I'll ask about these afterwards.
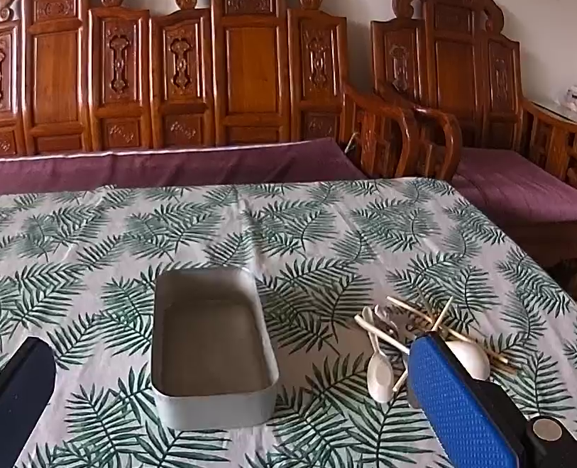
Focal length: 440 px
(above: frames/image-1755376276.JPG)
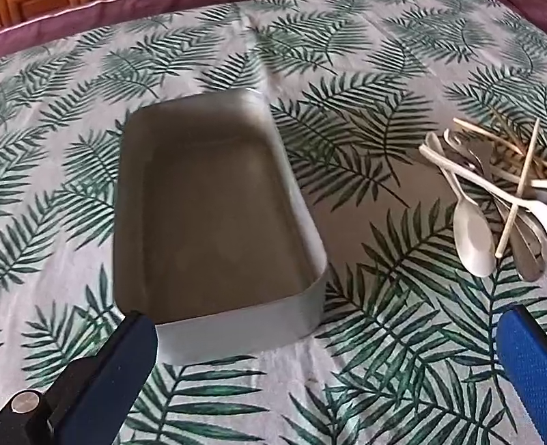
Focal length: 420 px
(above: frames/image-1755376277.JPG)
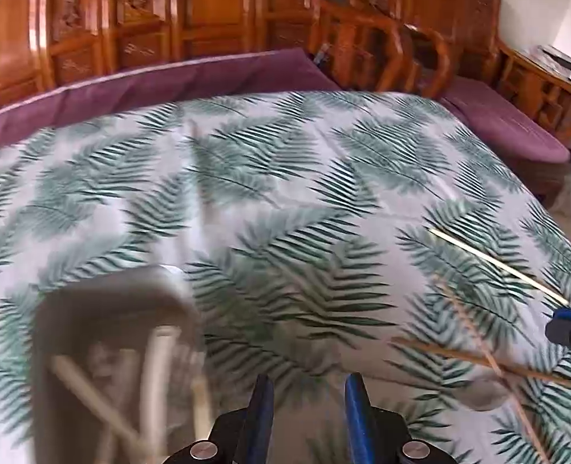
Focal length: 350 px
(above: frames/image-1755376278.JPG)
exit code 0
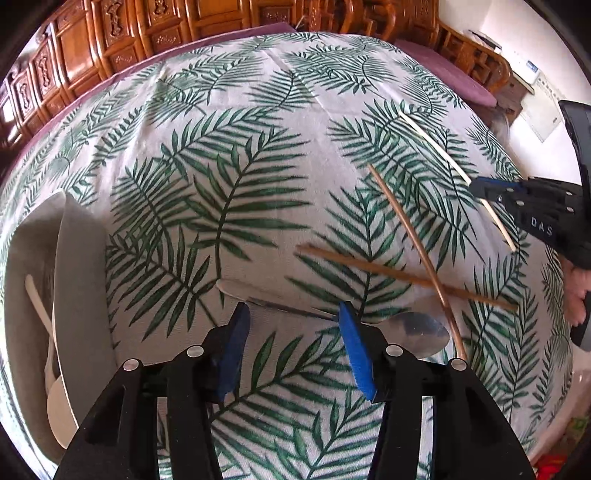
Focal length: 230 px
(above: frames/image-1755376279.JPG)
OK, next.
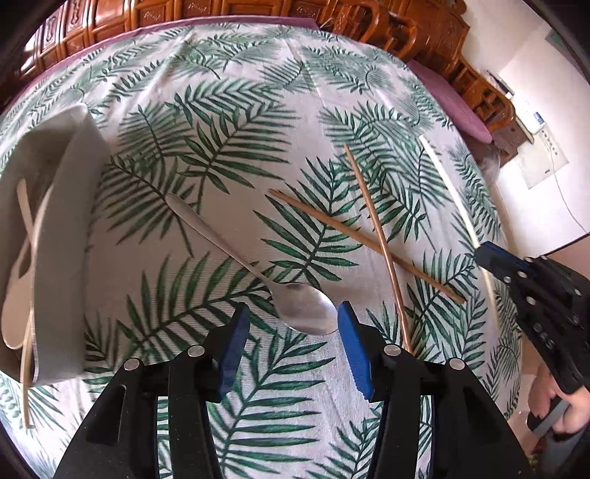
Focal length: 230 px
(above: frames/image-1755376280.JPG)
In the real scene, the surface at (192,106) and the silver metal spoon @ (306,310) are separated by 0.7 ft, point to point.
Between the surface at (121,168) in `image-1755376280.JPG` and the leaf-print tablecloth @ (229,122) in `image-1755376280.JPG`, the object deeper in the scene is the leaf-print tablecloth @ (229,122) in `image-1755376280.JPG`.
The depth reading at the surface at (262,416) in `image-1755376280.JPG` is 0.4 ft.
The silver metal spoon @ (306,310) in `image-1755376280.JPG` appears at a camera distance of 0.5 ft.
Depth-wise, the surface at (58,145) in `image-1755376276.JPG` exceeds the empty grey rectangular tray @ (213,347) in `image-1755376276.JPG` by 2.9 ft.
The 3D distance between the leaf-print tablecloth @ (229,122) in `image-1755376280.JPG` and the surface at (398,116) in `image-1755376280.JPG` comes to 0.7 ft.
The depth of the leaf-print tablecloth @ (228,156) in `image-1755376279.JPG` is 0.5 ft.
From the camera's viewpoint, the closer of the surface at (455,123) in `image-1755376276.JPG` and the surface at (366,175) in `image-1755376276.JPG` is the surface at (455,123) in `image-1755376276.JPG`.
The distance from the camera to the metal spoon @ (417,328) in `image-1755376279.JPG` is 0.4 ft.
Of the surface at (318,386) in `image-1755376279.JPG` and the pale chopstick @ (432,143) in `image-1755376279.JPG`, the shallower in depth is the surface at (318,386) in `image-1755376279.JPG`.
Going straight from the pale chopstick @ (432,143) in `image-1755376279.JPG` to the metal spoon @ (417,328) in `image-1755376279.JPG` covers 0.6 ft.
